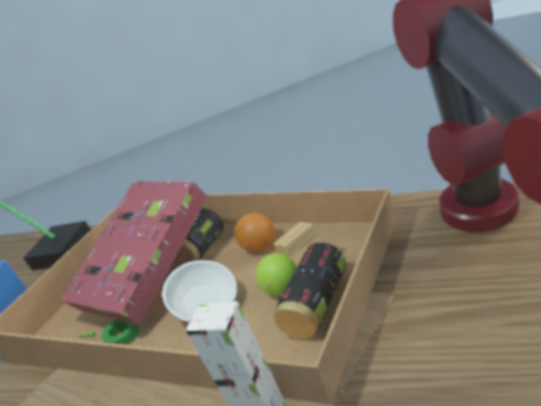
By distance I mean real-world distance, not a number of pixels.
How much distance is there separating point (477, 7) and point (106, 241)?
2.393 feet

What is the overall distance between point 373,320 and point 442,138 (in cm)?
31.3

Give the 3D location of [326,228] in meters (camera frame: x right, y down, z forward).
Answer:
(0.110, 0.051, 0.977)

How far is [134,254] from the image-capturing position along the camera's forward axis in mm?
898

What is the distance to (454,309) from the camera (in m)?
0.711

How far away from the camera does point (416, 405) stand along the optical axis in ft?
1.969

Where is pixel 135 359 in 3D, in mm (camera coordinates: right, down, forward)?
(-192, 228, 761)

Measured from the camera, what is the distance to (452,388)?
0.603 m

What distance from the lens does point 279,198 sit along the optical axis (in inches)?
39.69

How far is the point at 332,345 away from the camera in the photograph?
64.8 centimetres

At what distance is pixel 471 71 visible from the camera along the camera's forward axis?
2.150ft

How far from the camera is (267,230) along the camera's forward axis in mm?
942
